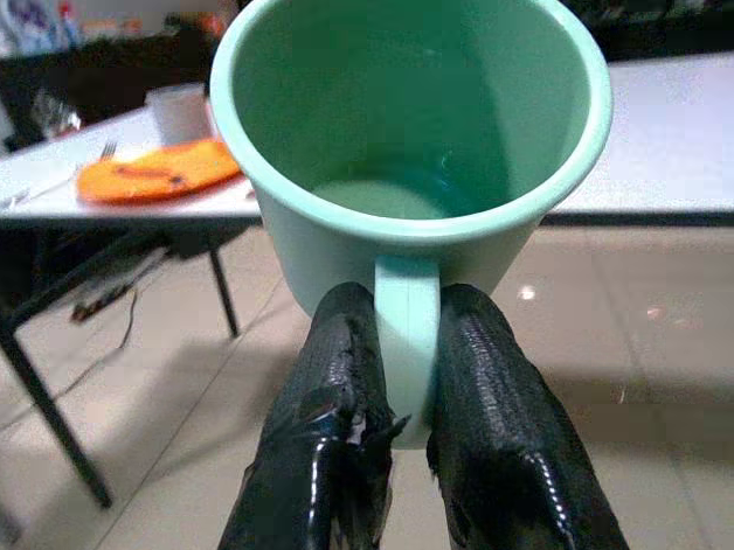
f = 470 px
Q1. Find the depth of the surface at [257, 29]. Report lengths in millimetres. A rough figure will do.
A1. 100 mm

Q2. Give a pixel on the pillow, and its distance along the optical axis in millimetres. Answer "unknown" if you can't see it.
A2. unknown

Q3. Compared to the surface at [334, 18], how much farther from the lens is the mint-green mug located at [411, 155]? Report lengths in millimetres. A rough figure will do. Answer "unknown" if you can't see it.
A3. 49 mm

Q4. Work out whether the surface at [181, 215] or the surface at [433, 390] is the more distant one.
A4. The surface at [181, 215]

